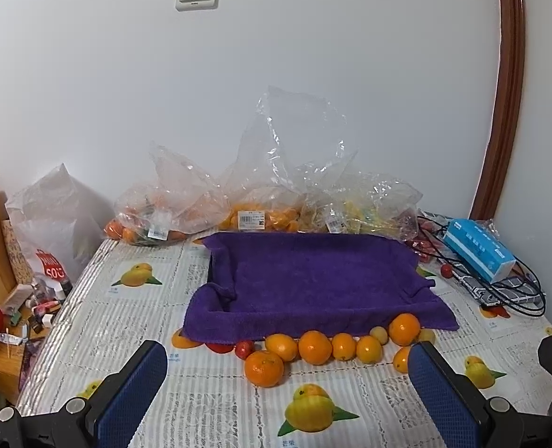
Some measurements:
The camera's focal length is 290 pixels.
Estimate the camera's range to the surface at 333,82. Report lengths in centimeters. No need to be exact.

approximately 58 cm

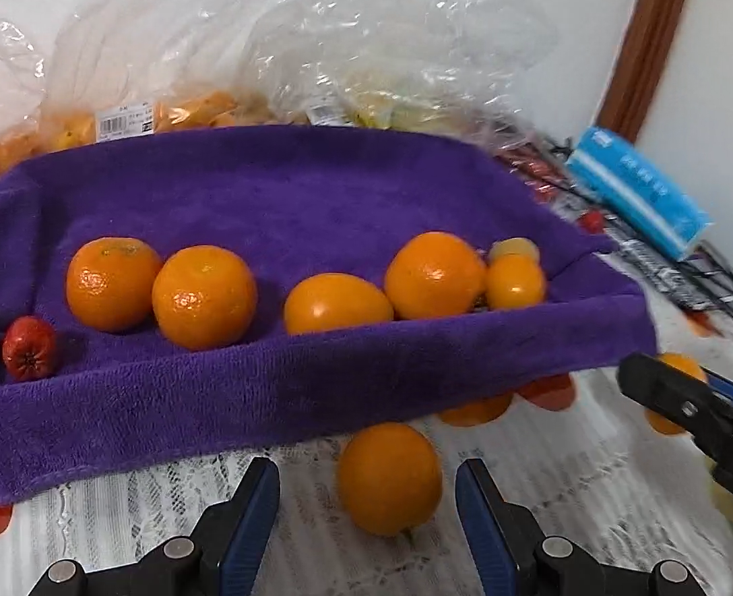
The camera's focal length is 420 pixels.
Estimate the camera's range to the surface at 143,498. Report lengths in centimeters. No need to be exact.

approximately 11 cm

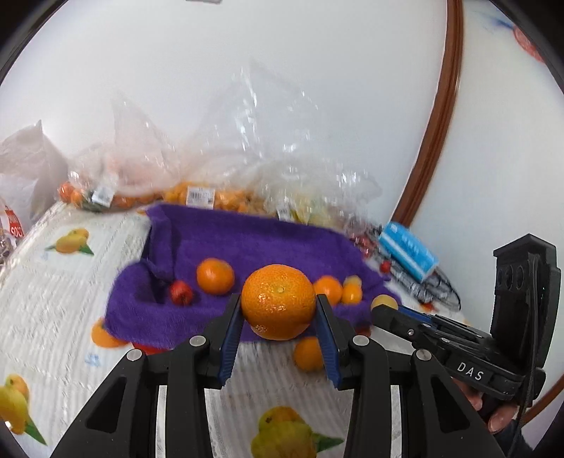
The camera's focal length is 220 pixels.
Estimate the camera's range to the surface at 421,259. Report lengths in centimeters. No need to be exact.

approximately 41 cm

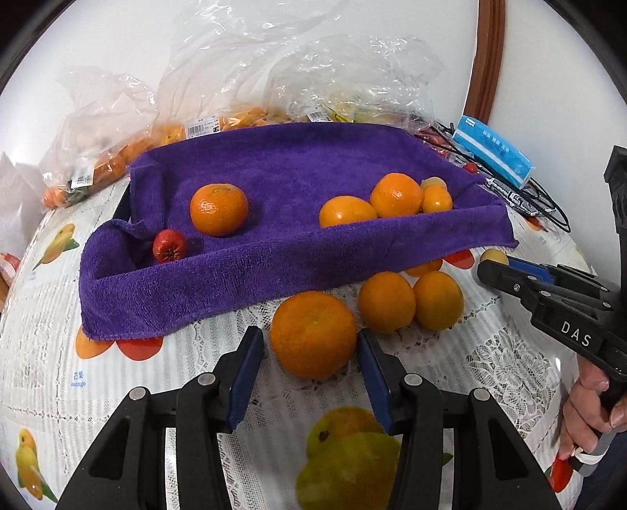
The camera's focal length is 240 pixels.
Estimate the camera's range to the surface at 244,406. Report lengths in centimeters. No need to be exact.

approximately 8 cm

